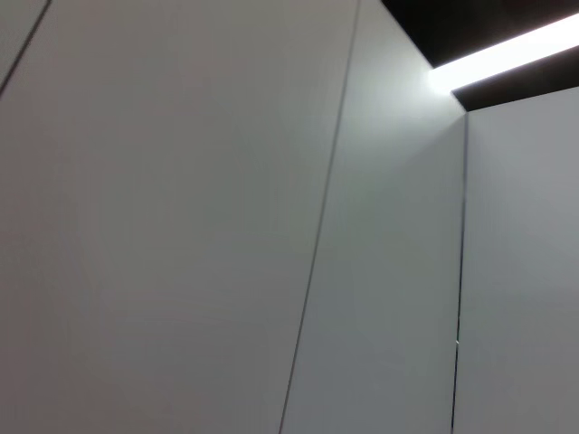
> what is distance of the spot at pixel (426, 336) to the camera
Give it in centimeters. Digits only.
96.6
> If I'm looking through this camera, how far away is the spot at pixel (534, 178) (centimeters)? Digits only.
111.7
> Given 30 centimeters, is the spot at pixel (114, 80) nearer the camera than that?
no
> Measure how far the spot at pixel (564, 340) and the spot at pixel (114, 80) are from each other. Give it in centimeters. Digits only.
82.6
